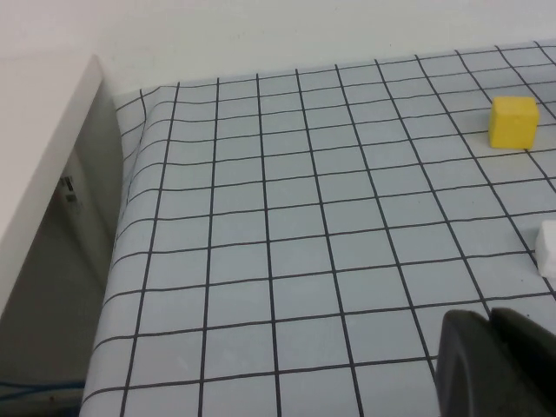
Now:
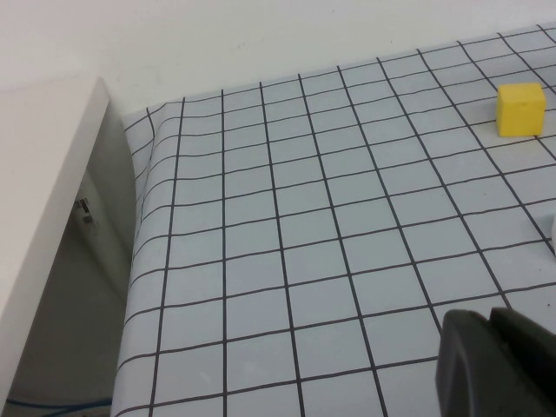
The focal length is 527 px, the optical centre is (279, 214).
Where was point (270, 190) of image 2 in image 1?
[260, 182]
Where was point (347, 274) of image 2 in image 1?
[331, 270]
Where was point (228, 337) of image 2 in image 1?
[209, 325]
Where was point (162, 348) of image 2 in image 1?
[140, 331]
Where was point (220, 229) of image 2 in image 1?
[207, 217]
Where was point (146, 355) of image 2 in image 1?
[124, 337]
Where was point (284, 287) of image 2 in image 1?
[268, 279]
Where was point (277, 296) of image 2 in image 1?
[260, 288]
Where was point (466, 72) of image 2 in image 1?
[461, 81]
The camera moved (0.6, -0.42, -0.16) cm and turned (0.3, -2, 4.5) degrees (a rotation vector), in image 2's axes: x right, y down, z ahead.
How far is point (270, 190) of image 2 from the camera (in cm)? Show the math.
Match in image 1: (260, 182)
Lens distortion: small
With the camera's turn undone = (260, 182) rotated by (-0.3, 2, -4.5) degrees = (276, 186)
Disparity in x = 276 - 270 = 6 px, too small to triangulate
Depth by eye ≈ 50.9 cm
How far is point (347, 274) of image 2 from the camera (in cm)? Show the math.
Match in image 1: (331, 270)
Lens distortion: small
With the camera's turn undone = (331, 270) rotated by (-0.3, 2, -4.5) degrees = (354, 268)
Disparity in x = 354 - 347 = 7 px, too small to triangulate
Depth by eye ≈ 41.1 cm
